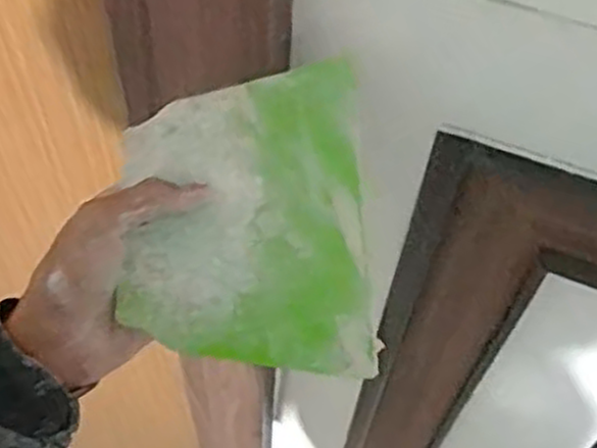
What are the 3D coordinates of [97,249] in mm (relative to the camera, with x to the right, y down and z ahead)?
(-97, 12, 381)

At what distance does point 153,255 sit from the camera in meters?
0.411

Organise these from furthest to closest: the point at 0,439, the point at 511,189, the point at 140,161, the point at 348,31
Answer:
the point at 511,189 > the point at 348,31 > the point at 140,161 > the point at 0,439

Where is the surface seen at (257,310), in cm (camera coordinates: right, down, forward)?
(-2.0, 4.3, 40.1)

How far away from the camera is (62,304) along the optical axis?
1.257ft

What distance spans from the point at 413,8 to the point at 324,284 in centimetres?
17.2

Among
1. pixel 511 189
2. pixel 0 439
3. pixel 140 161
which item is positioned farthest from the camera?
pixel 511 189

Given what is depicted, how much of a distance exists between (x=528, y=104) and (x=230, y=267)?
0.215m

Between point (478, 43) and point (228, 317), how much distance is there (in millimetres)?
218

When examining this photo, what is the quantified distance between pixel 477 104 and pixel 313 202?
0.478 feet

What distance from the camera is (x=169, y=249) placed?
412 millimetres

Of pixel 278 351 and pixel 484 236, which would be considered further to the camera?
pixel 484 236

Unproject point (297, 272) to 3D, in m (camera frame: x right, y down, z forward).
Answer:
(-0.001, 0.025, 0.409)

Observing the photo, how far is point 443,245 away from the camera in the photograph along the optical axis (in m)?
0.621

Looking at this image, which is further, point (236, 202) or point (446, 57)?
point (446, 57)

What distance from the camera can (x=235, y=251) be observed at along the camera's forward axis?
1.350 ft

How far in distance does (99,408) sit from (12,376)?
167.5cm

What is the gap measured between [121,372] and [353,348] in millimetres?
1677

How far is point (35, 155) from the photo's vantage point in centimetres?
87.1

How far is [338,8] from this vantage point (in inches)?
18.77

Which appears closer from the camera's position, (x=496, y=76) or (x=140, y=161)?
(x=140, y=161)

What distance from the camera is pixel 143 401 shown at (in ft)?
6.597

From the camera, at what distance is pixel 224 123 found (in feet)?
1.437
